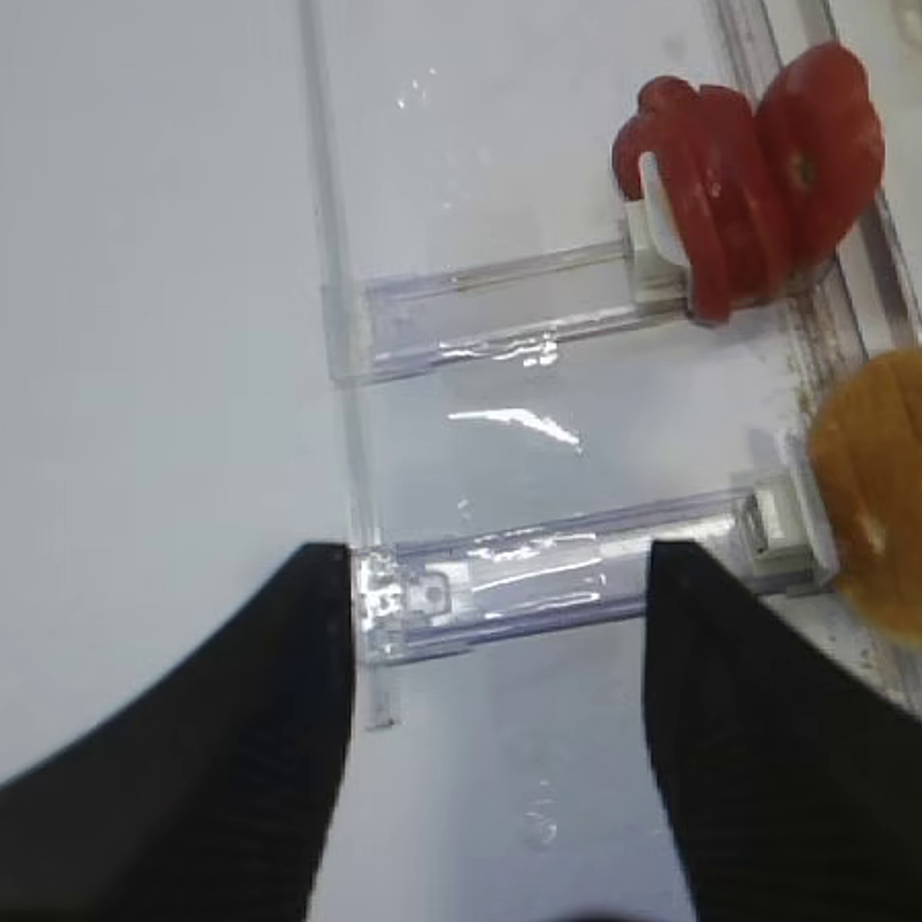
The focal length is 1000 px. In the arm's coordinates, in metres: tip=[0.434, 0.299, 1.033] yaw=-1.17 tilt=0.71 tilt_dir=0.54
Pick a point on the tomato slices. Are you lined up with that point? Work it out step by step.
Tomato slices: pixel (752, 179)
Spot straight below the gripper: (573, 687)
Gap right in the picture ≈ 0.065 m
Gap up in the picture ≈ 0.150 m
Picture right, in the arm's axes = (cos(yaw), sin(yaw)) = (cos(-1.17), sin(-1.17)) = (0.390, -0.921)
Picture up, in the arm's axes = (-sin(yaw), cos(yaw)) = (0.921, 0.390)
Move = gap right * picture right + gap up * picture up = 0.065 * (0.390, -0.921) + 0.150 * (0.921, 0.390) = (0.164, -0.001) m
Target = tip + move = (0.434, 0.299) + (0.164, -0.001) = (0.598, 0.298) m
Distance to move = sqrt(0.164^2 + (-0.001)^2) = 0.164 m
Lined up (within 0.02 m)? 0.164 >= 0.02, so no
